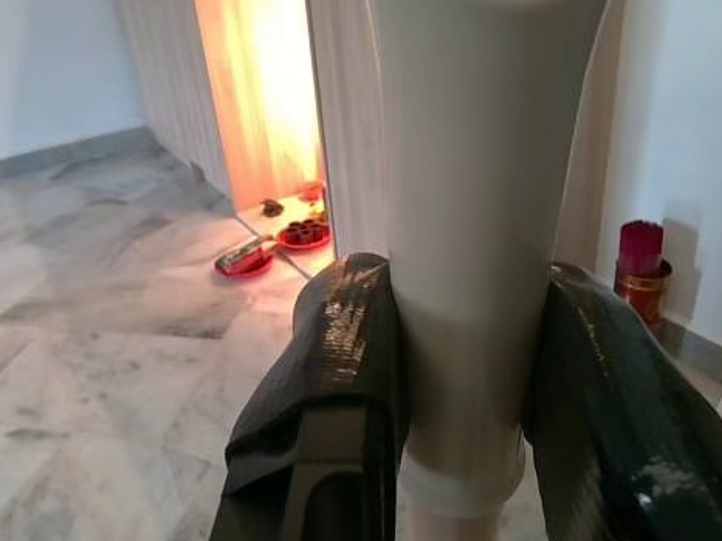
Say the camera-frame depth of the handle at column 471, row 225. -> around 0.07 m
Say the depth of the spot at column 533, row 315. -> around 0.08 m
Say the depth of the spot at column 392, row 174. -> around 0.07 m
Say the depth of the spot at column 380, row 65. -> around 0.07 m
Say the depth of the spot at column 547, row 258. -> around 0.08 m
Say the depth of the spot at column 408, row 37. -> around 0.06 m
